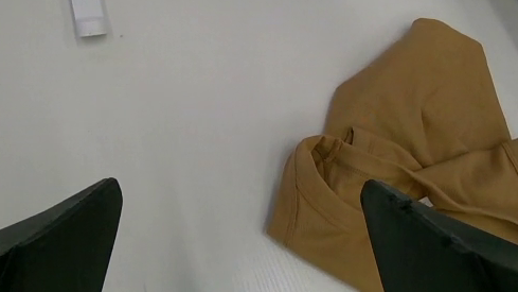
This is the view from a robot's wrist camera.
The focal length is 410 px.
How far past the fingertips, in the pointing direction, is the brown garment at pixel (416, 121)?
21.7 centimetres in the pointing direction.
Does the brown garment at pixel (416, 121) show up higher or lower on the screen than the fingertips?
The brown garment at pixel (416, 121) is higher in the shot.
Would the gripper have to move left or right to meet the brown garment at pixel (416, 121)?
Right, no doubt.
